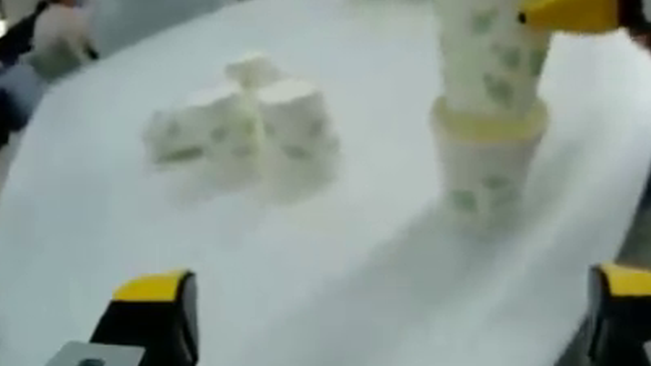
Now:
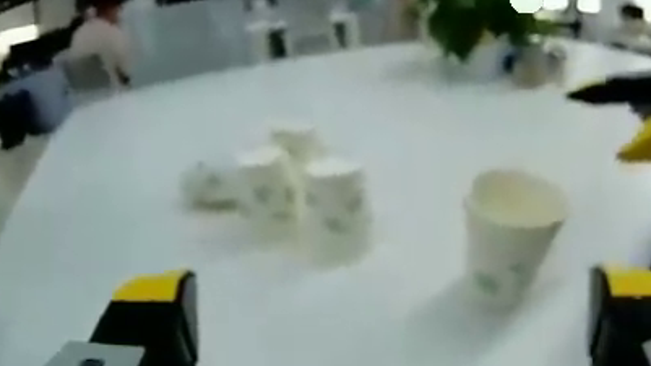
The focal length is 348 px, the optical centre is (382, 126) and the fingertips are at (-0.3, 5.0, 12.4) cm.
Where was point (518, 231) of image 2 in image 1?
[496, 147]
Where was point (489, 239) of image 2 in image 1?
[465, 156]
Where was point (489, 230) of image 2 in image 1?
[464, 146]
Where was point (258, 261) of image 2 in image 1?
[225, 203]
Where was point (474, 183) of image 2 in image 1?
[442, 94]
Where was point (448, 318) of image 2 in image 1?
[426, 244]
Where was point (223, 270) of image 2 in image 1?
[192, 220]
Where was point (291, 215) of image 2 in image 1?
[252, 150]
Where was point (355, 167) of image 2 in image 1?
[311, 89]
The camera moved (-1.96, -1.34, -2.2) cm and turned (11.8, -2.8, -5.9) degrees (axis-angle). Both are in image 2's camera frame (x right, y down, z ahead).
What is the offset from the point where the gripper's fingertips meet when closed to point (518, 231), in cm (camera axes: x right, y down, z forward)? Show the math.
In image 1: (496, 147)
Lens distortion: too large to triangulate
Estimated depth ≈ 18.8 cm
Right of the camera ≈ 8.1 cm
Down from the camera ≈ 6.2 cm
From the fingertips = (right, down, depth) − fingertips = (8.1, 6.2, 18.8) − (-0.3, 5.0, 12.4) = (8.4, 1.2, 6.4) cm
Between the fingers? no
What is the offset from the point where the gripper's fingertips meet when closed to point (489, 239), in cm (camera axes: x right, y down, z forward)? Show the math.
In image 1: (465, 156)
Lens distortion: too large to triangulate
Estimated depth ≈ 20.2 cm
Right of the camera ≈ 6.7 cm
Down from the camera ≈ 7.1 cm
From the fingertips = (right, down, depth) − fingertips = (6.7, 7.1, 20.2) − (-0.3, 5.0, 12.4) = (7.0, 2.1, 7.8) cm
Between the fingers? no
